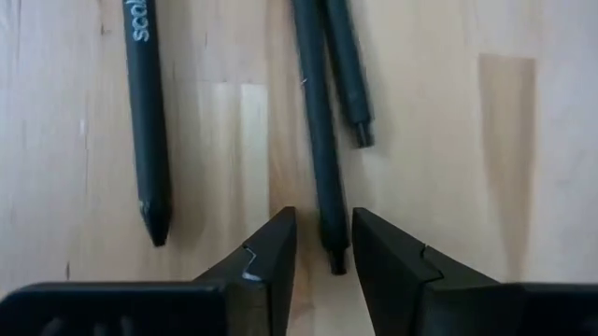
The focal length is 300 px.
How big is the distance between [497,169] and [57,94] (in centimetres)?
16.8

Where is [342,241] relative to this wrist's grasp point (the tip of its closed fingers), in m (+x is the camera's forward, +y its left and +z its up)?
(-0.003, -0.004, -0.006)

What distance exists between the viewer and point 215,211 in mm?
104

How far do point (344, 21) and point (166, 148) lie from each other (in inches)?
3.11

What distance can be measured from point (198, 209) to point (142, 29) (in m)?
0.062

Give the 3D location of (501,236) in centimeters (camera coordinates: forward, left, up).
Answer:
(12.8, -8.6, -2.8)

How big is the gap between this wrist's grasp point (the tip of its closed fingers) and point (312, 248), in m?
0.011

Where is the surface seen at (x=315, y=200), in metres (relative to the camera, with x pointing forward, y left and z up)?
(0.112, -0.005, -0.011)

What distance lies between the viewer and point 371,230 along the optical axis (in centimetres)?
8.5

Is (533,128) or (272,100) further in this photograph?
(533,128)

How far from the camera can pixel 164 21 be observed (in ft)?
0.342

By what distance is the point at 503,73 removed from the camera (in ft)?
0.439

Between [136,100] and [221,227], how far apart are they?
0.163 ft

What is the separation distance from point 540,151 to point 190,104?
151 mm

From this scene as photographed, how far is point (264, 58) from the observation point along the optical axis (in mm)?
111

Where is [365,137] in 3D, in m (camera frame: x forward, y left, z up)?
(0.113, -0.024, 0.012)

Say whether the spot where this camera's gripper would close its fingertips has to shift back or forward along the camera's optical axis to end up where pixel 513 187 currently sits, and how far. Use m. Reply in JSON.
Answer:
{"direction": "forward", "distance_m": 0.022}

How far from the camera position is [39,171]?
9.3 cm

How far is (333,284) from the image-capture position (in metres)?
0.111

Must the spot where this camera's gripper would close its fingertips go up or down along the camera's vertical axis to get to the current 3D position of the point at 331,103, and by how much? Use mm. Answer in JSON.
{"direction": "up", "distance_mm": 45}

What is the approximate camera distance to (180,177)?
0.335ft

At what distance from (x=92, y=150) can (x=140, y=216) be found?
2.6cm

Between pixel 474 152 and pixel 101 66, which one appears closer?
pixel 101 66

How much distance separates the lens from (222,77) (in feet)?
0.352

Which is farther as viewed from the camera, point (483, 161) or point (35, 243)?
point (483, 161)
